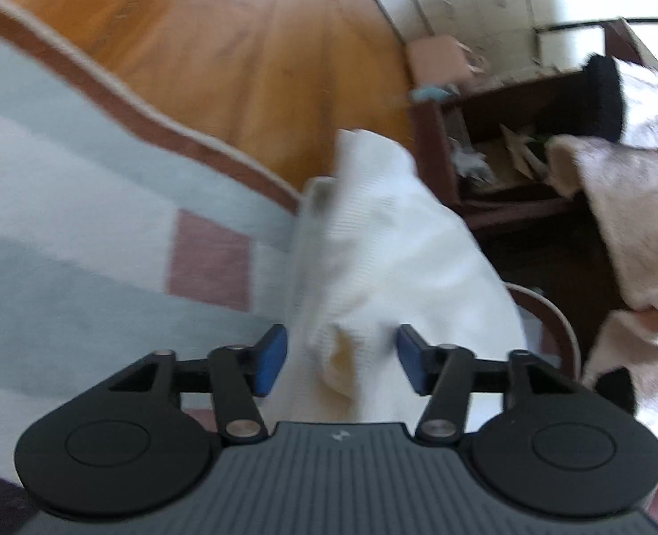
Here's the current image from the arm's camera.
Q: For this image, determine the depth of the spot at (436, 423). Give it in inches. Tell me briefly.
A: 2.6 in, roughly.
Q: From this vantage point, how far off is the spot at (587, 398)? Give it in inches. Tell me briefly.
A: About 2.4 in.
Q: When you look at this photo, can you tell me which of the two, the spot at (83, 443) or the spot at (598, 157), is positioned farther away from the camera that took it? Tell me briefly.
A: the spot at (598, 157)
Q: Next, the distance between the spot at (598, 157) and the spot at (431, 370). Give it in inches. Answer in a sentence.
A: I get 18.9 in.
Q: How far away does the spot at (431, 370) sit from the point where this was shot? Give it in inches. Tell me briefly.
A: Close to 4.3 in.
